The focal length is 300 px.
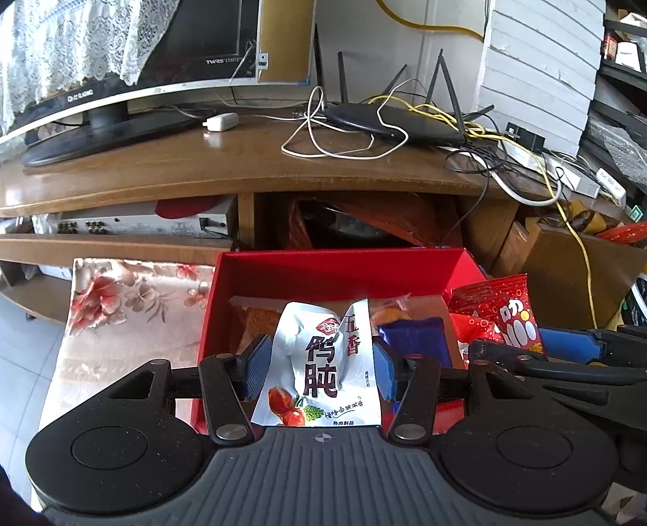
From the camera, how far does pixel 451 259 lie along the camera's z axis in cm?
34.3

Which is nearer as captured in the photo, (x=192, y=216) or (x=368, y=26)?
(x=192, y=216)

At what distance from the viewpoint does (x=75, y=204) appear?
0.895ft

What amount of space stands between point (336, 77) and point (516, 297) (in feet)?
1.978

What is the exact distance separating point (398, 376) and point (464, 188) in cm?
32.2

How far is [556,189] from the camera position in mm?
405

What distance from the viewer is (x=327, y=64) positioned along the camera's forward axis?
1.829 ft

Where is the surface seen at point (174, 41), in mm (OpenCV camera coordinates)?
(-252, -390, 351)

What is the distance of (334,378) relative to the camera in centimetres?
13.5

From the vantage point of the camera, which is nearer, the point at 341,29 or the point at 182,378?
the point at 182,378

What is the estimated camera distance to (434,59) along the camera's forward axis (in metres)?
0.549

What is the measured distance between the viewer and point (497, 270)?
0.500 metres

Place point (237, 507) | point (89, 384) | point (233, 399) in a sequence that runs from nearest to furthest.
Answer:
point (237, 507), point (233, 399), point (89, 384)

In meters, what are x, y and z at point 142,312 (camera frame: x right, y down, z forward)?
(-0.214, 0.047, 0.311)

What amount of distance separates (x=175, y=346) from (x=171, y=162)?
22.6 centimetres

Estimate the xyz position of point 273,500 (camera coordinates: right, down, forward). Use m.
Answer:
(-0.009, 0.040, 0.041)

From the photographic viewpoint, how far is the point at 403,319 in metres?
0.289

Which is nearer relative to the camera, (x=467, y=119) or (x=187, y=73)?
(x=187, y=73)

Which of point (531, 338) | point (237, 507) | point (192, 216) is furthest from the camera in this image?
point (192, 216)

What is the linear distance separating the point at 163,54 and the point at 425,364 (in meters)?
0.572

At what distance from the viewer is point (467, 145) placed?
17.27 inches

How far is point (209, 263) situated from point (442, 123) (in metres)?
0.460

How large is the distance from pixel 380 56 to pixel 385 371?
69.6 centimetres
